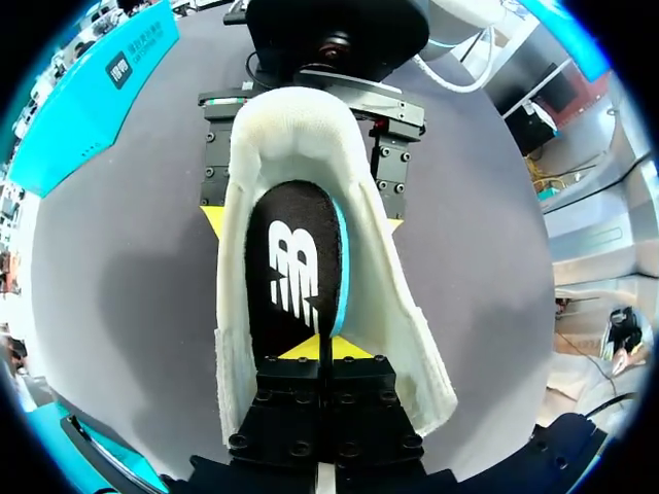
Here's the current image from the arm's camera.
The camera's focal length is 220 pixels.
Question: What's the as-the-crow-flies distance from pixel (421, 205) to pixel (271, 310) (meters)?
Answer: It comes to 0.161 m.

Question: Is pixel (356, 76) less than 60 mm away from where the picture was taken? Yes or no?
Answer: No

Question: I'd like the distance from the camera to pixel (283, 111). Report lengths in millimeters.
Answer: Around 57 mm.

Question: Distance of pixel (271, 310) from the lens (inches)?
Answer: 4.2 in.

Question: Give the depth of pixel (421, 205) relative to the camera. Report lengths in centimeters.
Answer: Maybe 18.8 cm.

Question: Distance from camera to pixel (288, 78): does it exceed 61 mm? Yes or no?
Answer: Yes

